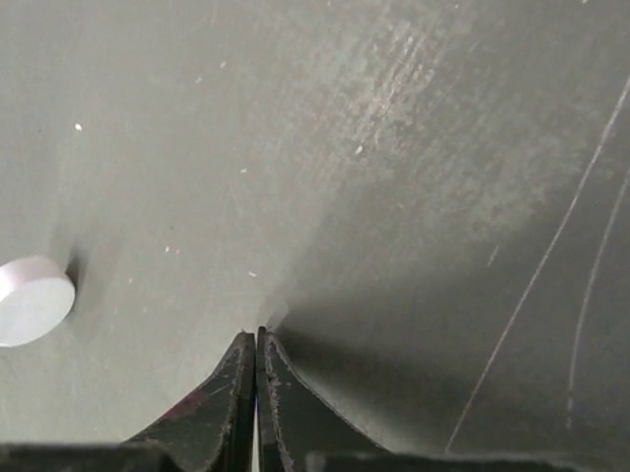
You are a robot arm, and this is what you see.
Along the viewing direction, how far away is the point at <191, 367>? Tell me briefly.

Measured from the camera, the point at <191, 367> is 17.6 centimetres away.

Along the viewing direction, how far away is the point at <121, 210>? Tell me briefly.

Measured from the camera, the point at <121, 210> is 18.5 centimetres away.

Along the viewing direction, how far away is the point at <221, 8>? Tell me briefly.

Measured from the camera, the point at <221, 8> is 14.1 centimetres away.

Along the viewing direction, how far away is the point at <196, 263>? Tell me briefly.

Measured from the camera, the point at <196, 263> is 16.4 centimetres away.

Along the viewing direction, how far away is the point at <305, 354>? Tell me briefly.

Measured from the camera, the point at <305, 354> is 14.2 centimetres away.

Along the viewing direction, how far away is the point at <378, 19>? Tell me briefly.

Measured from the camera, the point at <378, 19> is 11.4 centimetres away.

